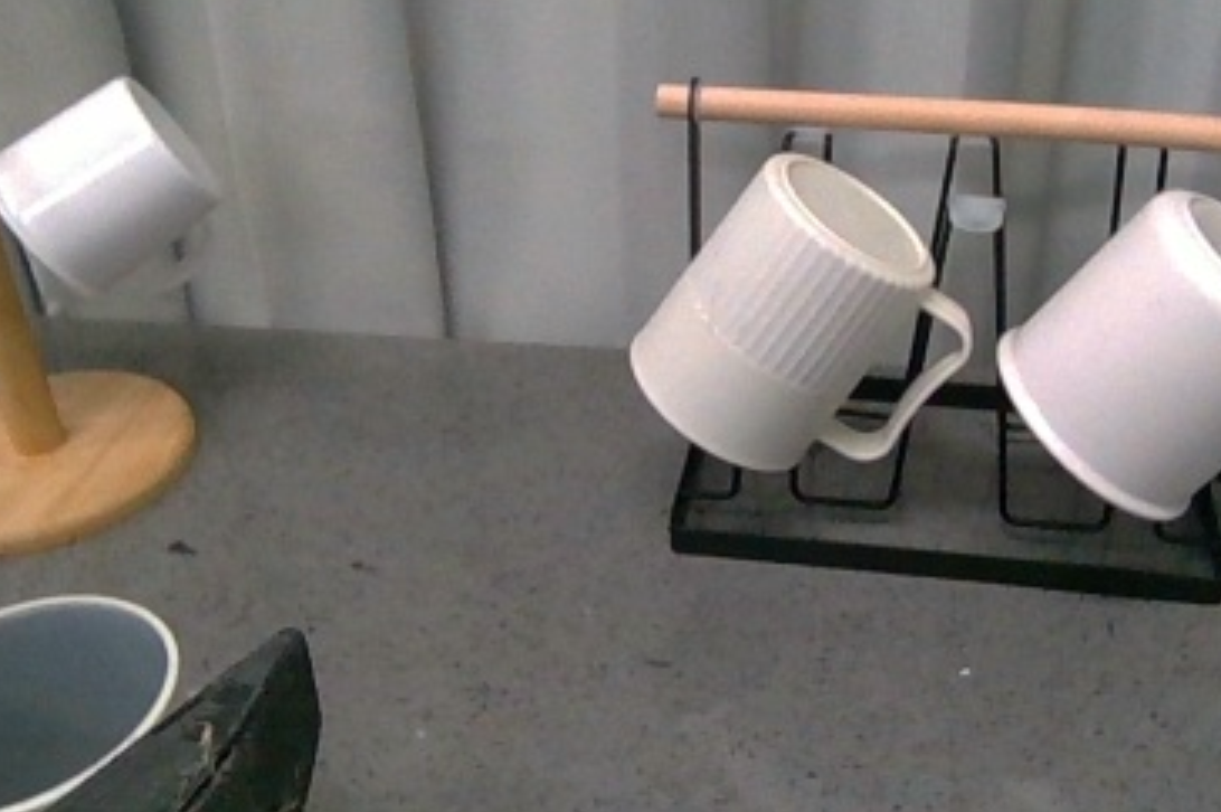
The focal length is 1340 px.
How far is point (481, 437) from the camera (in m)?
0.63
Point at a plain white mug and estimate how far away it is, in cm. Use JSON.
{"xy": [1185, 340], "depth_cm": 44.7}
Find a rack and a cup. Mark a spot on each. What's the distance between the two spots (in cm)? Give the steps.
Rack: pixel (971, 501), depth ≈ 58.3 cm
Cup: pixel (813, 273), depth ≈ 46.6 cm
Gap across the image ≈ 11.9 cm
Depth gap = 58.3 − 46.6 = 11.7 cm
Straight-line distance = √(gap across the image² + depth gap²) = √(11.9² + 11.7²) = 16.7 cm
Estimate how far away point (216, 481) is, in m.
0.60
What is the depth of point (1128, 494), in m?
0.48
